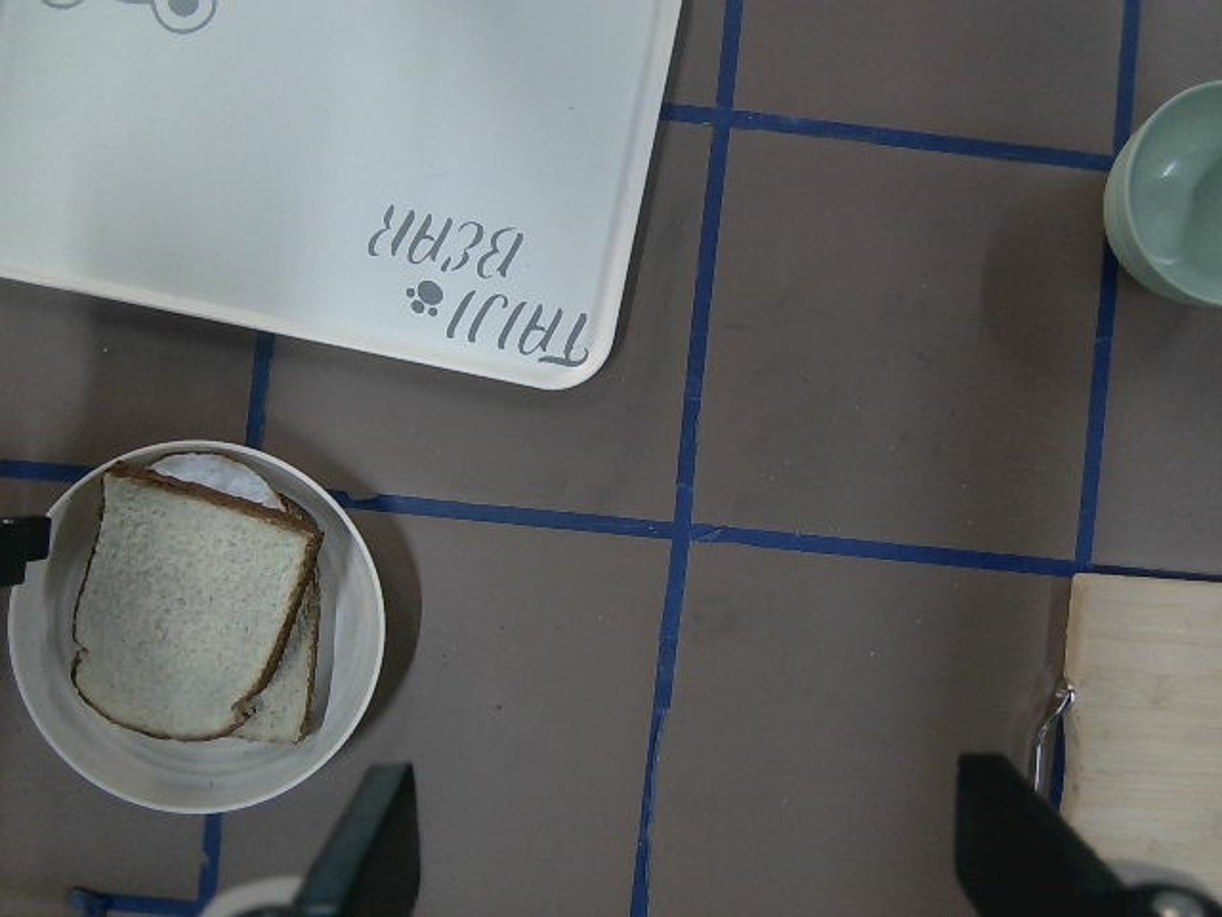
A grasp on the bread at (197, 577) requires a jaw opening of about 4.2 in.
